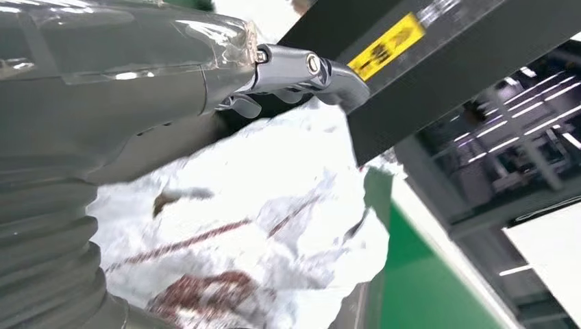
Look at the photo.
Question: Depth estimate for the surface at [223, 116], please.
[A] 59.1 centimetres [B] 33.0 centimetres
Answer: [B] 33.0 centimetres

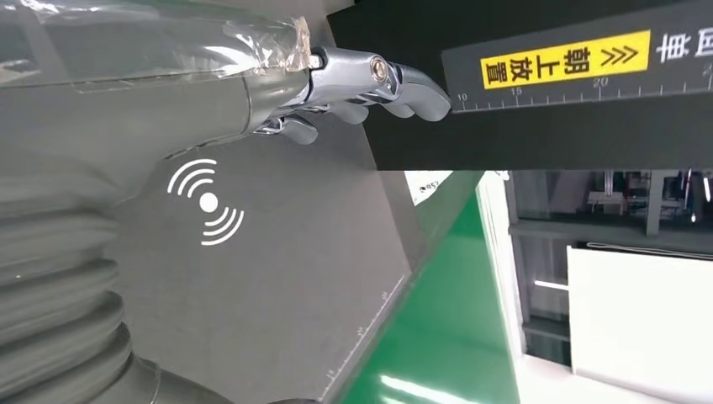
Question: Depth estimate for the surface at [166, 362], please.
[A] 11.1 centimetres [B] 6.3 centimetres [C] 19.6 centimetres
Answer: [C] 19.6 centimetres

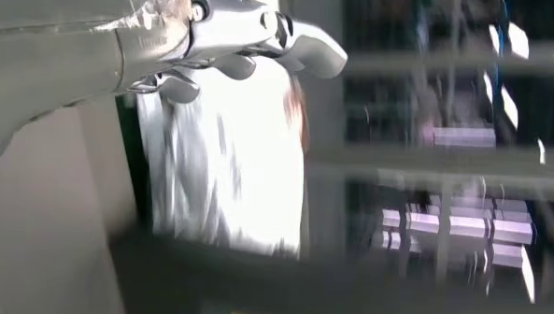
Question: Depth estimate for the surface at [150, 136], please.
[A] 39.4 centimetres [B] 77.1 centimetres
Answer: [A] 39.4 centimetres

